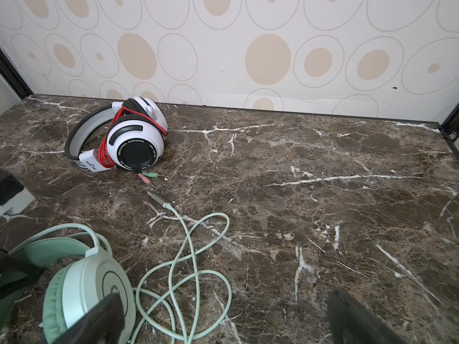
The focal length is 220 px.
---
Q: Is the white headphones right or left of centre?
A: left
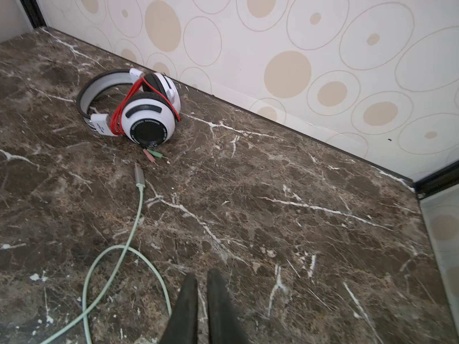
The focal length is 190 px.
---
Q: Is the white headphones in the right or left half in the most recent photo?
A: left
